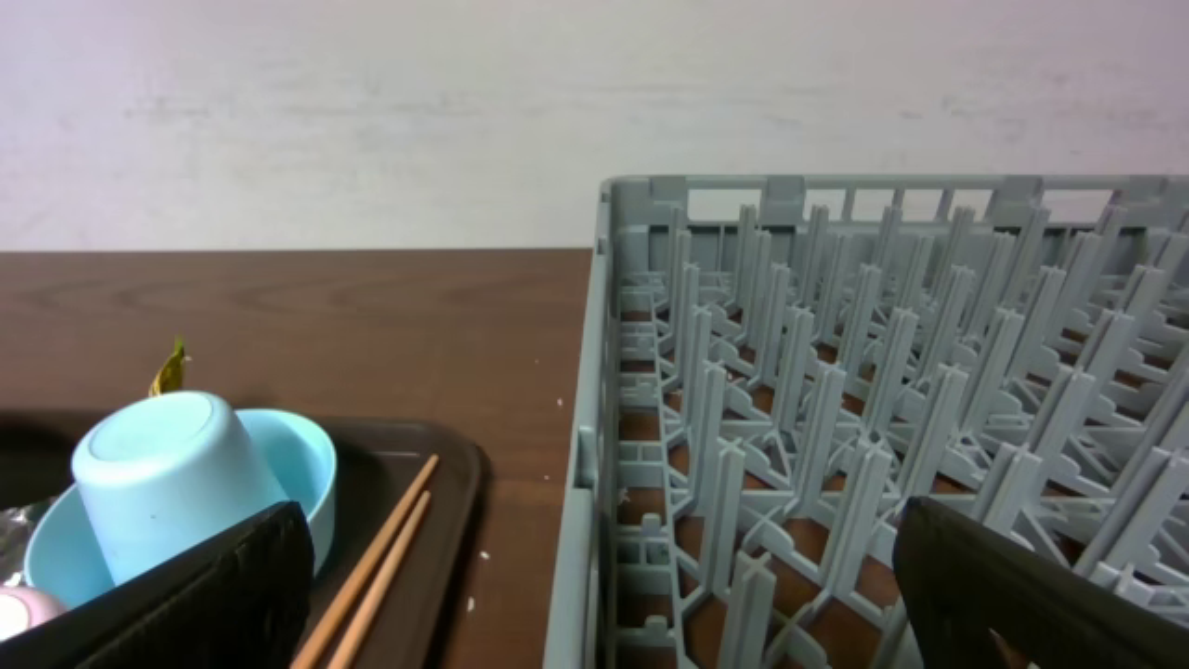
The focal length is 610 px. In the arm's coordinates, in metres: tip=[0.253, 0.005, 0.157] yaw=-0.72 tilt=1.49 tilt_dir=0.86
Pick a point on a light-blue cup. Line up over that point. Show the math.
Light-blue cup: at (182, 463)
Where the gripper would land: below the image
Offset right in the image: about -0.161 m
Offset up in the image: about 0.110 m
Image right, in the arm's axes = (cos(yaw), sin(yaw)) = (cos(-0.72), sin(-0.72)) = (0.752, -0.659)
Image up, in the arm's axes = (-sin(yaw), cos(yaw)) = (0.659, 0.752)
Move = offset right * image right + offset up * image up = -0.161 * (0.752, -0.659) + 0.110 * (0.659, 0.752) = (-0.049, 0.189) m
Goal = tip + move = (0.253, 0.005) + (-0.049, 0.189) = (0.204, 0.194) m
Length of the move = sqrt((-0.049)^2 + 0.189^2) = 0.195 m
Already lined up (within 0.02 m)? 0.195 >= 0.02, so no
